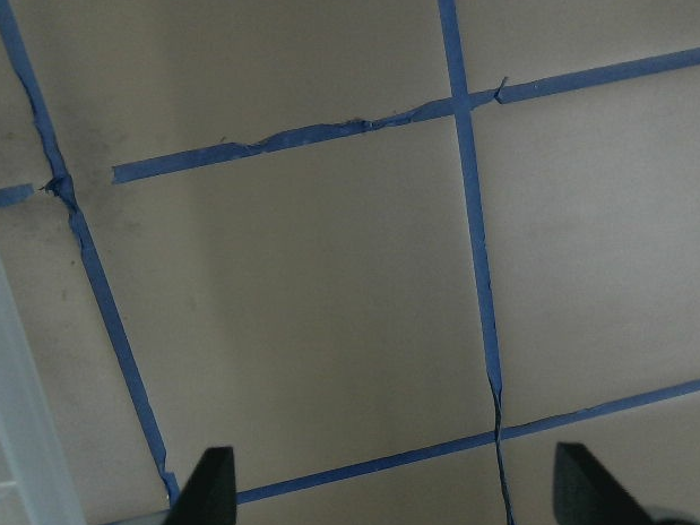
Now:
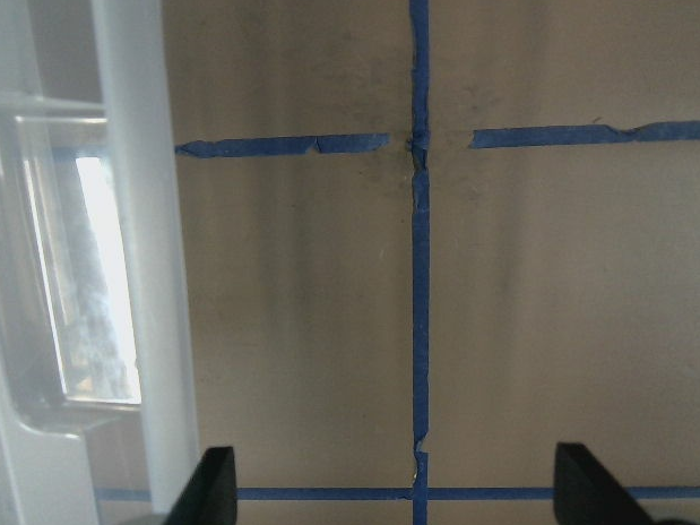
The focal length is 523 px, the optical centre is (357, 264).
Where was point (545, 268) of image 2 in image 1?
[223, 280]
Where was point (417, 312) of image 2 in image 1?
[117, 344]
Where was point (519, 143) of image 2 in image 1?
[159, 171]
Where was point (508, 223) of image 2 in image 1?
[174, 246]
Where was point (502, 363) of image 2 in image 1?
[214, 374]
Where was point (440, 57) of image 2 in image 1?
[56, 105]
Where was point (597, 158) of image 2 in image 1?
[236, 173]
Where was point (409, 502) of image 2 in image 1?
hidden
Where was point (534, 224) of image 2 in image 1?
[199, 242]
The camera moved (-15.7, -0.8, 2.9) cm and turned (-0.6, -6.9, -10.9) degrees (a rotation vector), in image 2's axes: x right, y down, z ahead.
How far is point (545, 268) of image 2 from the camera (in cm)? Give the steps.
Match in image 1: (223, 280)
Lens distortion: small
Corrected for the turn = (223, 280) rotated by (0.6, 6.9, 10.9) degrees = (288, 255)
Shift in x = 288 - 545 = -257 px
Pixels from centre = 288 - 357 = -69 px
Depth = (focal length * move right - pixels from centre * move ahead) / shift = (523 * (-15.7) - (-69) * 2.9) / (-257) = (-8211.1 - (-200.1)) / (-257) = -8011 / (-257) = 31.2 cm
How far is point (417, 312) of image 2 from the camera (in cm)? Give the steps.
Match in image 1: (117, 344)
Lens distortion: small
Corrected for the turn = (117, 344) rotated by (0.6, 6.9, 10.9) degrees = (180, 296)
Shift in x = 180 - 417 = -237 px
Pixels from centre = 180 - 357 = -177 px
Depth = (focal length * move right - pixels from centre * move ahead) / shift = (523 * (-15.7) - (-177) * 2.9) / (-237) = (-8211.1 - (-513.3)) / (-237) = -7697.8 / (-237) = 32.5 cm
